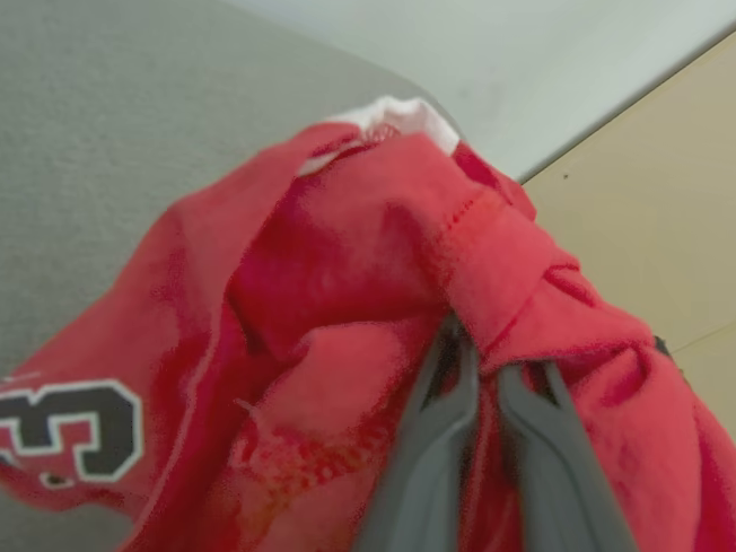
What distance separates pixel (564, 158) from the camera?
The depth is 61 in.
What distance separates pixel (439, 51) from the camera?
The depth is 35 in.
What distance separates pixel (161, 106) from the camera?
The depth is 13 in.
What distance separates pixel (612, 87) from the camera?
The depth is 50 in.
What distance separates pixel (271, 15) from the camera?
The depth is 27 in.
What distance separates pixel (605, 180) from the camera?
The depth is 58 in.
